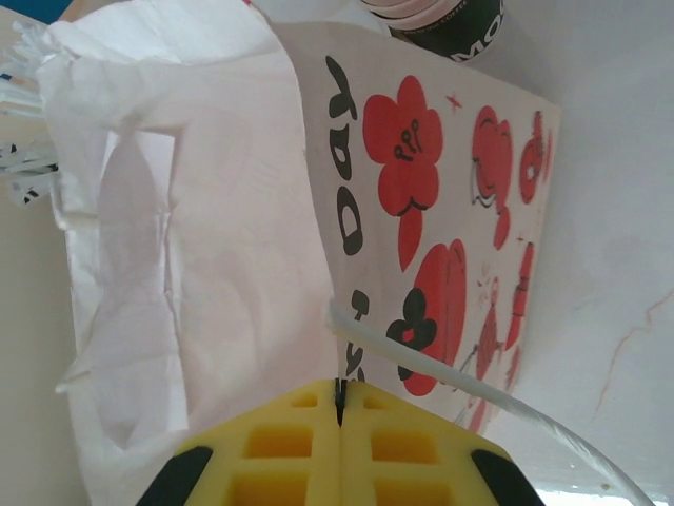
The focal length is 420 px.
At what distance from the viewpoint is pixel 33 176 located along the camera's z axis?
1.217 ft

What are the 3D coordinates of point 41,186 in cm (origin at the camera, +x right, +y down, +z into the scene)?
(-25.5, -5.8, 35.6)

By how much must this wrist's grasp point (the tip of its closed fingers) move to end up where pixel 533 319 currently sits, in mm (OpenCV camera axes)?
(151, 18, 223)

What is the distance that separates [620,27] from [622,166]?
96mm

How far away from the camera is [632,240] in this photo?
0.282 metres

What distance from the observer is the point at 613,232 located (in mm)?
288

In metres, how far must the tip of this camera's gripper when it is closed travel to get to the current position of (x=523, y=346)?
0.271

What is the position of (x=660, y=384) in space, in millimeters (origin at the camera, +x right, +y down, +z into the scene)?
(217, 87, 273)

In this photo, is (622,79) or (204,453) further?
(622,79)

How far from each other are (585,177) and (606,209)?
0.088 feet

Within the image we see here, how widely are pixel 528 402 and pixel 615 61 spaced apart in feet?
0.841

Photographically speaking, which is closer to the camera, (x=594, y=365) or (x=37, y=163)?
(x=594, y=365)

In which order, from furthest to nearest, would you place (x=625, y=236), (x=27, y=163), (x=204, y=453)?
(x=27, y=163) → (x=625, y=236) → (x=204, y=453)

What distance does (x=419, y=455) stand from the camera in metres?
0.071

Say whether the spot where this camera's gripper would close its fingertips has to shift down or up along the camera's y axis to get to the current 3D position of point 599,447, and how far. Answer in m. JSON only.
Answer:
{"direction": "down", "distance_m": 0.105}

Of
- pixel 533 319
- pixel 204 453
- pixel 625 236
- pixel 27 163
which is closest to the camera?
pixel 204 453

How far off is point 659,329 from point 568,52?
0.207 m

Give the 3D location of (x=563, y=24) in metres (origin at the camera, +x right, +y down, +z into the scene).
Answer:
(0.171, -0.170, 0.305)

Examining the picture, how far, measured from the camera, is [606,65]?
0.290 m

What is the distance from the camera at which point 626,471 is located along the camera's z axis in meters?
0.283

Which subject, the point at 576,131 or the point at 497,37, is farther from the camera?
the point at 497,37

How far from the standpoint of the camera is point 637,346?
0.919 feet

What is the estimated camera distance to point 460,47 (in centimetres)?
31.1

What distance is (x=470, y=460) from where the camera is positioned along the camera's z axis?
0.060 meters

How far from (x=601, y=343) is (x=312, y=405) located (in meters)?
0.289

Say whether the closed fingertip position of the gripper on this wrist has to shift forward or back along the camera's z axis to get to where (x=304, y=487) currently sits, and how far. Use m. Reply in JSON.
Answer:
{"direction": "back", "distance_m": 0.037}

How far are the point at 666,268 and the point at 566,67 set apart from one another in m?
0.158
